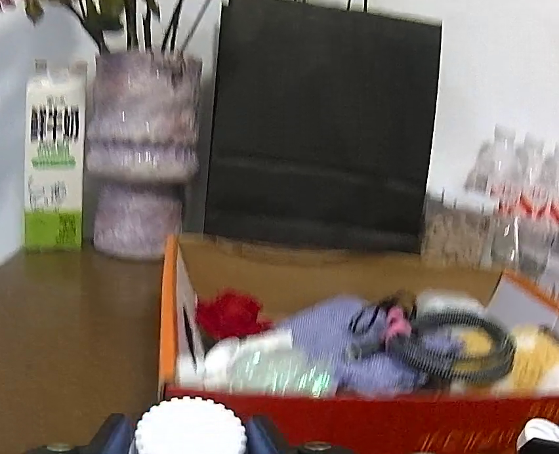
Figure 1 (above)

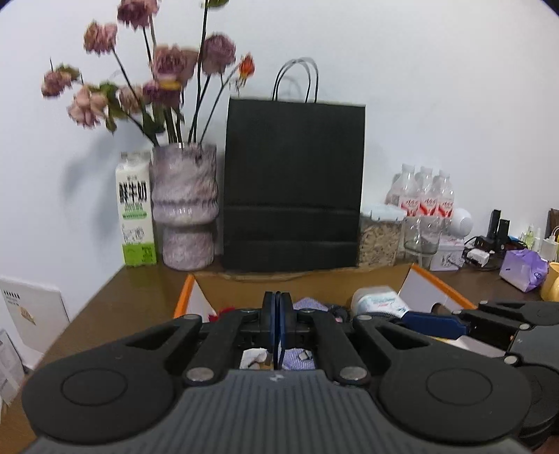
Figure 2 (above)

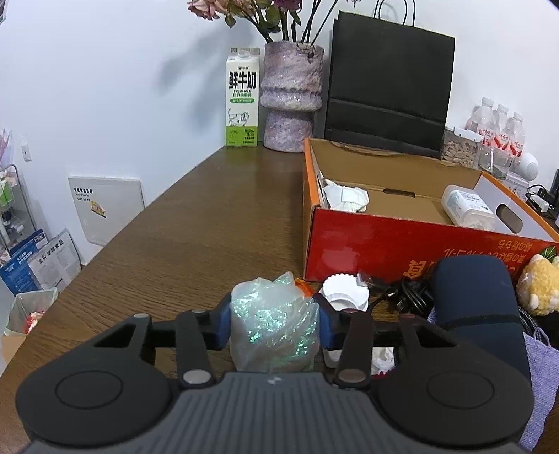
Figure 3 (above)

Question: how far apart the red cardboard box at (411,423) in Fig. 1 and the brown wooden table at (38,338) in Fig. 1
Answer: The 3D distance between the red cardboard box at (411,423) in Fig. 1 and the brown wooden table at (38,338) in Fig. 1 comes to 0.279 m.

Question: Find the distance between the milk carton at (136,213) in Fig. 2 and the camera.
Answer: The milk carton at (136,213) in Fig. 2 has a depth from the camera of 0.461 m.

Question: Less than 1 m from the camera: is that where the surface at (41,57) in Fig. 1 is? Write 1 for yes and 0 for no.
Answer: 1

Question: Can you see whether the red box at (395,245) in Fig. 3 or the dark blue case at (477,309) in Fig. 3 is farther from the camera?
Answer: As for the red box at (395,245) in Fig. 3 and the dark blue case at (477,309) in Fig. 3, the farther away is the red box.

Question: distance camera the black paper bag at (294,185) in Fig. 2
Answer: The depth of the black paper bag at (294,185) in Fig. 2 is 0.461 m.

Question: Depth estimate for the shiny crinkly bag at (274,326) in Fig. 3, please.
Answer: The camera is separated from the shiny crinkly bag at (274,326) in Fig. 3 by 0.117 m.

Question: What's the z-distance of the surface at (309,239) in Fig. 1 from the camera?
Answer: The z-distance from the camera to the surface at (309,239) in Fig. 1 is 0.568 m.

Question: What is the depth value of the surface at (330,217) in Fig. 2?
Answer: Seen from the camera, the surface at (330,217) in Fig. 2 lies at a depth of 0.477 m.

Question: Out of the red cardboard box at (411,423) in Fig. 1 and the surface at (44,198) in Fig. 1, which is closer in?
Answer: Looking at the red cardboard box at (411,423) in Fig. 1 and the surface at (44,198) in Fig. 1, what sits nearer the lens is the red cardboard box at (411,423) in Fig. 1.

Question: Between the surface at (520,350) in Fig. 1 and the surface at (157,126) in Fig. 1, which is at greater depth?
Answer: Comparing the surface at (157,126) in Fig. 1 and the surface at (520,350) in Fig. 1, the more distant object is the surface at (157,126) in Fig. 1.

